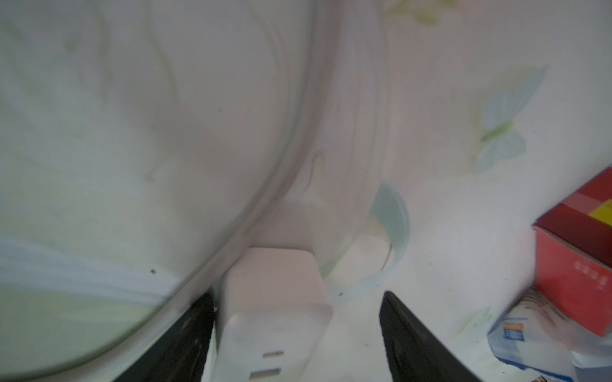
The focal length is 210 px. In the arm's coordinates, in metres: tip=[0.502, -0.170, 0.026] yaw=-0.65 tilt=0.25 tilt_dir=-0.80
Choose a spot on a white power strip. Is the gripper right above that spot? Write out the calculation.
White power strip: at (275, 311)
Going straight down, the gripper lands at: (299, 306)
Gap right in the picture ≈ -0.012 m
Gap up in the picture ≈ 0.022 m (as if seen from straight overhead; perspective puts the point's pixel below the landing spot)
Picture right, in the arm's axes = (cos(yaw), sin(yaw)) = (cos(-0.65), sin(-0.65)) = (0.796, -0.605)
Picture up, in the arm's axes = (-sin(yaw), cos(yaw)) = (0.605, 0.796)
Move = gap right × picture right + gap up × picture up = -0.012 × (0.796, -0.605) + 0.022 × (0.605, 0.796) = (0.004, 0.025) m
Goal = tip + move = (0.502, -0.170) + (0.004, 0.025) = (0.506, -0.145) m
Distance to move = √(0.004² + 0.025²) = 0.025 m
Lined up (within 0.02 m)? 0.025 ≥ 0.02, so no
